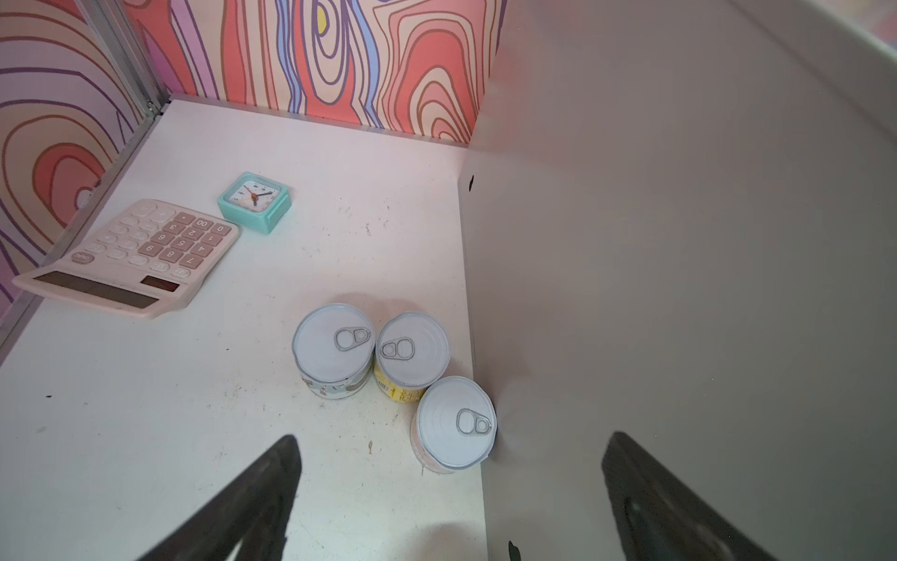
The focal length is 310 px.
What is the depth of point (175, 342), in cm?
32.2
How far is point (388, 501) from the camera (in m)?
0.30
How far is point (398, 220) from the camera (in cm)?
46.9
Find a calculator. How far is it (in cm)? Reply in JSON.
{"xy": [138, 267], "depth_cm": 32.7}
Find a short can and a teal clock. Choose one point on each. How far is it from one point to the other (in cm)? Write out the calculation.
Short can: pixel (334, 334), depth: about 30.1 cm
Teal clock: pixel (253, 203), depth: about 39.9 cm
Difference in the image plane: about 19.6 cm
Depth difference = 39.9 - 30.1 = 9.8 cm
Distance = sqrt(difference in the image plane^2 + depth difference^2) = sqrt(19.6^2 + 9.8^2) = 21.9 cm
